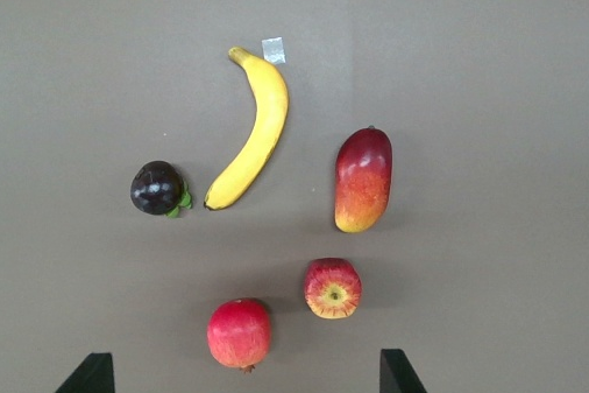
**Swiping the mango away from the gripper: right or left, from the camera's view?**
right

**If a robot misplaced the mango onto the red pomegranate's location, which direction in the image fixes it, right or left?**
right

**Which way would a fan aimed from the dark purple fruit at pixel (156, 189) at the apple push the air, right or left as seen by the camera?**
right

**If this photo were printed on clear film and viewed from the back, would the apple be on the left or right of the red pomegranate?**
left

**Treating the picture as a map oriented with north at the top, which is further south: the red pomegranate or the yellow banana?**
the red pomegranate

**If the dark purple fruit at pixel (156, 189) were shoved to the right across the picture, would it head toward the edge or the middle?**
the middle

